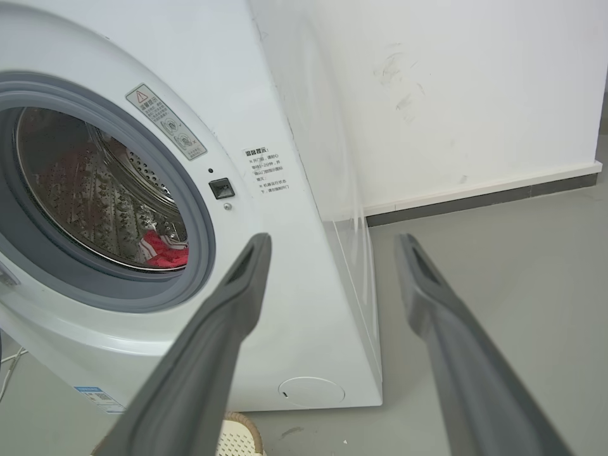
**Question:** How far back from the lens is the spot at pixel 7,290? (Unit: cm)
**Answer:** About 51.4 cm.

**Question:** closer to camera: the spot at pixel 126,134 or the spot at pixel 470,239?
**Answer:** The spot at pixel 126,134.

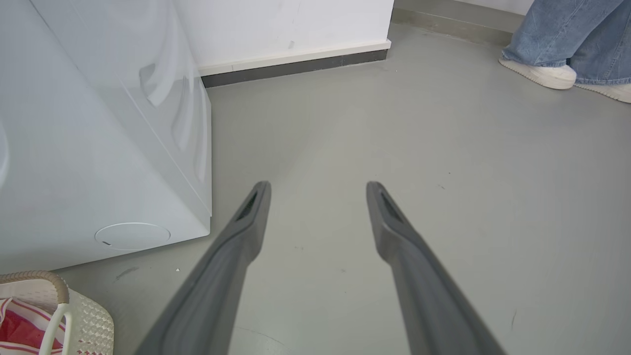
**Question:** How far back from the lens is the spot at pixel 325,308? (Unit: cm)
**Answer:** About 43.8 cm.

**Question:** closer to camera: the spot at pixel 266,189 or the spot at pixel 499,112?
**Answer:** The spot at pixel 266,189.

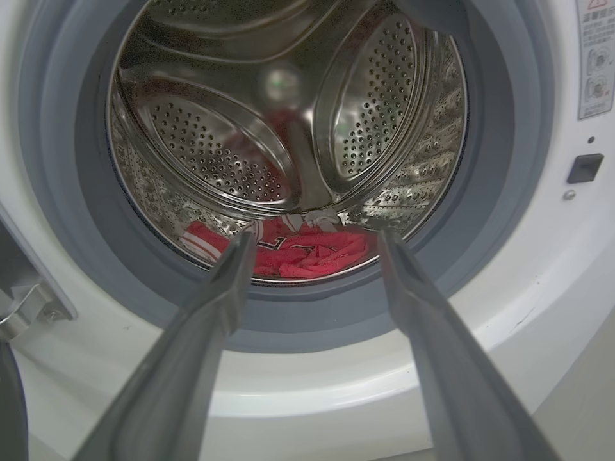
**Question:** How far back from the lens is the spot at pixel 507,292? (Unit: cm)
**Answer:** About 29.9 cm.

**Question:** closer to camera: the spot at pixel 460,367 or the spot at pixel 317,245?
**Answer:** The spot at pixel 460,367.

